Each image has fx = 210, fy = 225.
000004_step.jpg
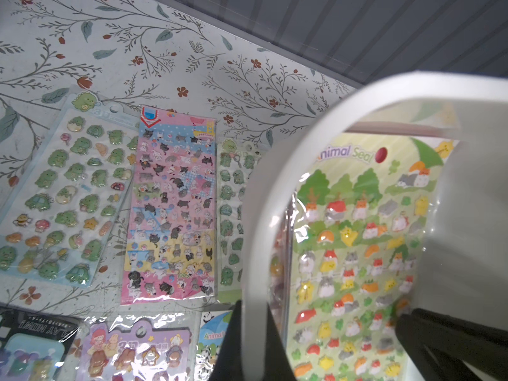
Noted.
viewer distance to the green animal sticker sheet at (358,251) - 11.9 cm
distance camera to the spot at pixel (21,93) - 23.2 cm
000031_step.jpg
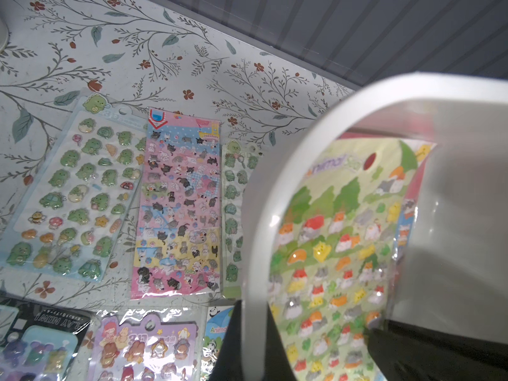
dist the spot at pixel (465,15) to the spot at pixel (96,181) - 60.3 cm
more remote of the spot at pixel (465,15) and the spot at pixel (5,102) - The spot at pixel (465,15)
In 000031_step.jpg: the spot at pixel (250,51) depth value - 38.5 cm
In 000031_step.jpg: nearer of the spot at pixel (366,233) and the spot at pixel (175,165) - The spot at pixel (366,233)
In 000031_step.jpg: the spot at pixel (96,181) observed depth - 24.0 cm
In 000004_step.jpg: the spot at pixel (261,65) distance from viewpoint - 37.4 cm
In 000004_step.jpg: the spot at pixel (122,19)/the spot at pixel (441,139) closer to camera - The spot at pixel (441,139)
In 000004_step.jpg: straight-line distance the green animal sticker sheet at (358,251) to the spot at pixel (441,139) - 7.2 cm
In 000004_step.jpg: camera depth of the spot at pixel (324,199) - 10.6 cm
